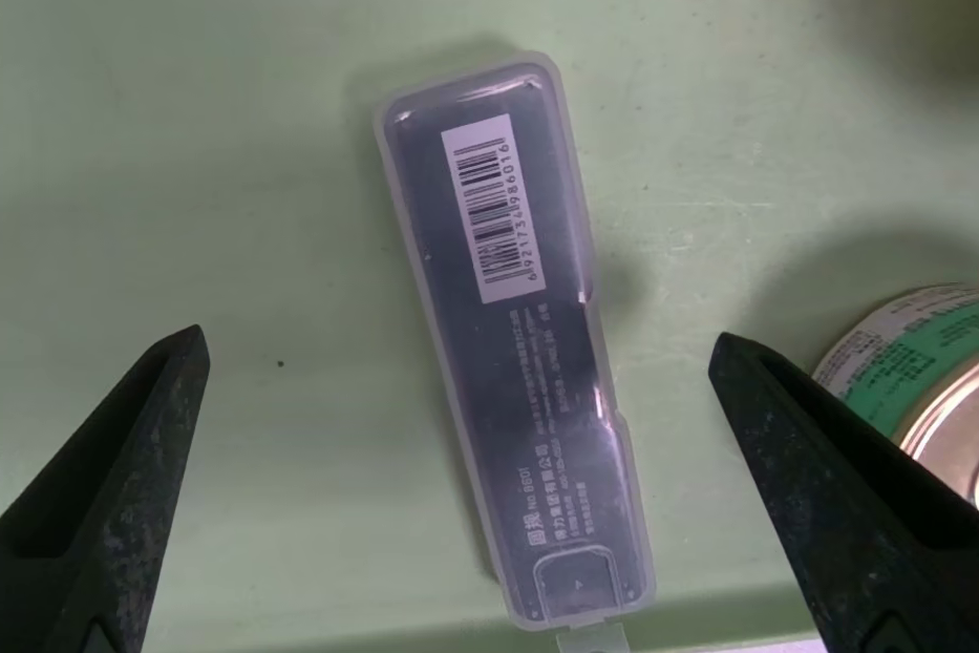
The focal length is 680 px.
Teleop here, how wide is the white barcode label so I can set the jaws, in mm? Digits only.
=> 13
How long does the white barcode label measure from end to end, in mm? Digits only.
=> 34
Estimate the camera's range to the green tray. (in mm) Digits only.
=> 144
